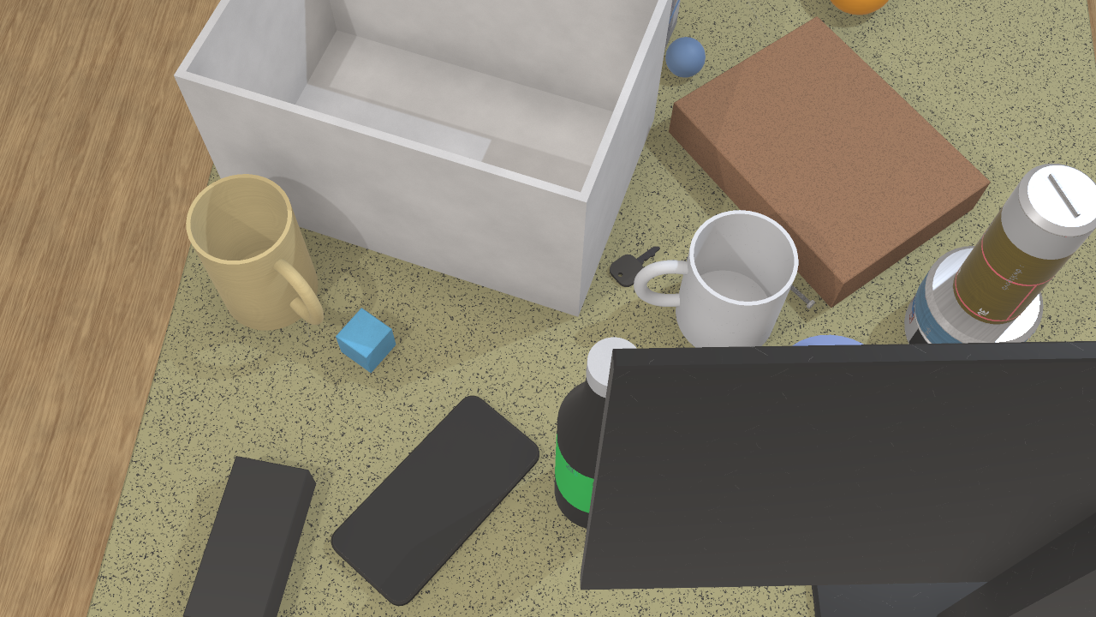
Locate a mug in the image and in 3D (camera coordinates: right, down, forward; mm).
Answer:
(733, 271), at (148, -30, 906)

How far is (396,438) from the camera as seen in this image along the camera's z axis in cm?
84.7

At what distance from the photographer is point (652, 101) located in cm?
92.1

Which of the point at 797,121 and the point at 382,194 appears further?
the point at 797,121

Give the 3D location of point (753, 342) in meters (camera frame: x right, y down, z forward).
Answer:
(0.155, 0.026, 0.859)

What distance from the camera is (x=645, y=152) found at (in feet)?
3.155

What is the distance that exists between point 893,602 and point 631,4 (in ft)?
1.542

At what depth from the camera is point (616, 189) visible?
0.872 m

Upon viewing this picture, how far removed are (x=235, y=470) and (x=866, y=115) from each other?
565mm

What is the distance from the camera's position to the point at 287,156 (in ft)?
2.716

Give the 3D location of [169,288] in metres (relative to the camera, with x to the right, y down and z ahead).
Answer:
(-0.567, -0.030, 1.702)

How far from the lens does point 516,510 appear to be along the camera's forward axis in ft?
2.700

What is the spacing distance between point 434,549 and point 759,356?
0.462 meters

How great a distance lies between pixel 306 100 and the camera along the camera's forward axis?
979 mm

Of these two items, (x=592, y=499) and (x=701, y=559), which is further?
(x=701, y=559)

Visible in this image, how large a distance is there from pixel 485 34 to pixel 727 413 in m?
0.591

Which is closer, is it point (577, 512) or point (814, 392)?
point (814, 392)

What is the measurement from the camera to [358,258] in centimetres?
91.4

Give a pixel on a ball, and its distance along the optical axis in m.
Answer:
[685, 56], 0.968 m
